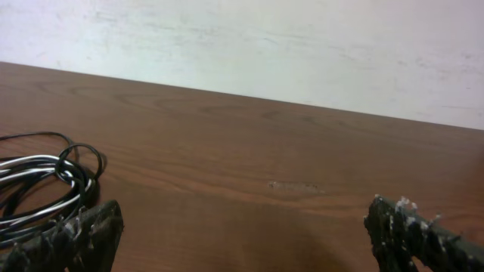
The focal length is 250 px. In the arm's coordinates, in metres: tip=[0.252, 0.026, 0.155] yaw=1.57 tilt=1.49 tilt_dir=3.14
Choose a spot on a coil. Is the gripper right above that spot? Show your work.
Coil: at (45, 185)
Where the gripper would land: below the image
Offset right in the image ≈ -0.239 m
Offset up in the image ≈ 0.171 m
Image right, in the arm's axes = (cos(yaw), sin(yaw)) = (cos(1.57), sin(1.57)) = (0.001, 1.000)
Image up, in the arm's axes = (-sin(yaw), cos(yaw)) = (-1.000, 0.001)
Move = offset right · image right + offset up · image up = -0.239 · (0.001, 1.000) + 0.171 · (-1.000, 0.001) = (-0.171, -0.239) m
New position = tip + move = (0.252, 0.026) + (-0.171, -0.239) = (0.081, -0.213) m
Length of the move = √((-0.171)² + (-0.239)²) = 0.294 m
Lined up (within 0.02 m)? 0.294 ≥ 0.02, so no
